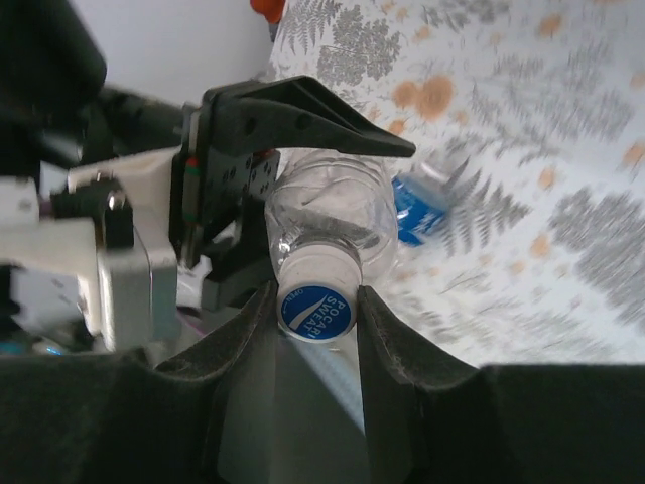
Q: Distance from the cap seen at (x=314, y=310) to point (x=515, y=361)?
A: About 30.9 cm, straight-line.
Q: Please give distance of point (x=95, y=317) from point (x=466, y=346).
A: That's roughly 34.3 cm.
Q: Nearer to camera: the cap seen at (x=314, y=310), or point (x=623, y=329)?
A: The cap seen at (x=314, y=310).
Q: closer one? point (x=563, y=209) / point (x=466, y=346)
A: Point (x=563, y=209) is nearer the lens.
